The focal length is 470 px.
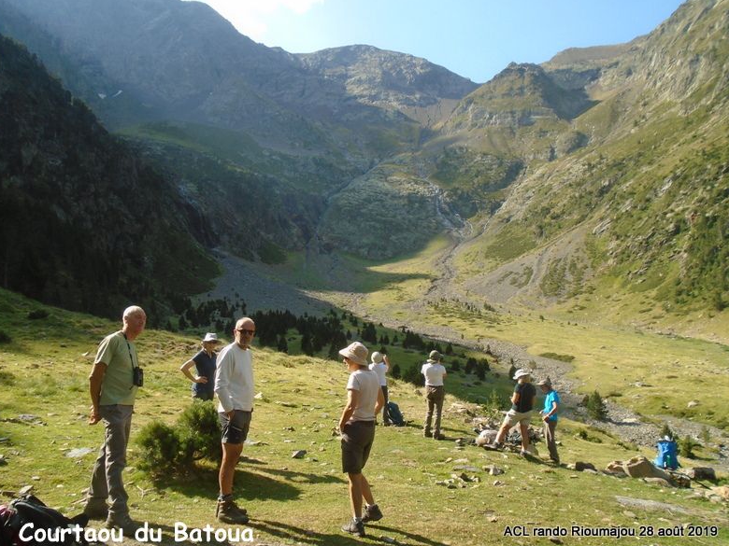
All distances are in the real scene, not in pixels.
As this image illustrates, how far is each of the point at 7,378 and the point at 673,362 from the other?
58379 millimetres

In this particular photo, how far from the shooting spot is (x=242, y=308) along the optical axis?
7677 centimetres

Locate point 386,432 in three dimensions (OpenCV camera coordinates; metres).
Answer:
(0.72, 5.23, 15.26)

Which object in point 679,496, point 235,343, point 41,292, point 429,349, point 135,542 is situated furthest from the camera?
point 429,349

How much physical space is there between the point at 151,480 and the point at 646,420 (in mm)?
34191

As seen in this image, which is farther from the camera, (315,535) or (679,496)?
(679,496)

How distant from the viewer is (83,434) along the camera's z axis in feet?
35.9

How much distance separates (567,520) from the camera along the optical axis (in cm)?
839

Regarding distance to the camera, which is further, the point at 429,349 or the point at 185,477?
the point at 429,349

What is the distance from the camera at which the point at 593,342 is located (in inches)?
2681

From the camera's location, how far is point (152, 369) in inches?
876

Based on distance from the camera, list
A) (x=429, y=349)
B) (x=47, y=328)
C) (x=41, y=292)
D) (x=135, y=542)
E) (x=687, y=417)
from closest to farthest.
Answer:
(x=135, y=542) → (x=47, y=328) → (x=687, y=417) → (x=41, y=292) → (x=429, y=349)

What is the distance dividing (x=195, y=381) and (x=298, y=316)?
222 feet

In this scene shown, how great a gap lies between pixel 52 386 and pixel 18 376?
207 cm

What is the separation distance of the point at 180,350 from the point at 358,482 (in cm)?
2388

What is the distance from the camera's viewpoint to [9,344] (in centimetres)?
2209

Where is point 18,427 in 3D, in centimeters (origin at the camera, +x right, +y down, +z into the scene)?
(-786, 353, 1057)

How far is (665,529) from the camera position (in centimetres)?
846

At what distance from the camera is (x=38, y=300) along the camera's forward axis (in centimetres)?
4281

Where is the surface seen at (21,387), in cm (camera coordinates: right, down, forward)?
(-1086, 366, 1477)

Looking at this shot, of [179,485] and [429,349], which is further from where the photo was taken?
[429,349]

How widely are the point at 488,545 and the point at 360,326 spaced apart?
6587 cm

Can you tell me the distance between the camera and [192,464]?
28.9 ft
